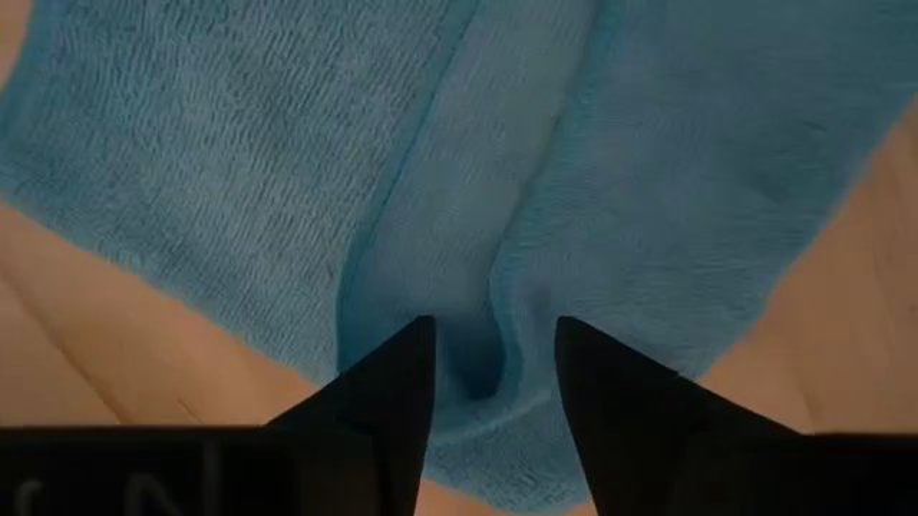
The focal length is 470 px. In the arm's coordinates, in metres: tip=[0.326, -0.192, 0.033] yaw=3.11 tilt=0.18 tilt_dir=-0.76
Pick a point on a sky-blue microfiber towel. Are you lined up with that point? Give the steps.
Sky-blue microfiber towel: pixel (498, 165)
Going straight down, the gripper lands at: (510, 304)
Error right in the image ≈ -0.004 m
Error up in the image ≈ 0.040 m
Image right, in the arm's axes = (cos(yaw), sin(yaw)) = (cos(3.11), sin(3.11)) = (-1.000, 0.032)
Image up, in the arm's axes = (-sin(yaw), cos(yaw)) = (-0.032, -1.000)
Move = error right · image right + error up · image up = -0.004 · (-1.000, 0.032) + 0.040 · (-0.032, -1.000) = (0.003, -0.040) m
Goal = tip + move = (0.326, -0.192) + (0.003, -0.040) = (0.329, -0.232) m
Distance to move = √(0.003² + (-0.040)²) = 0.040 m
Lined up (within 0.02 m)? 0.040 ≥ 0.02, so no
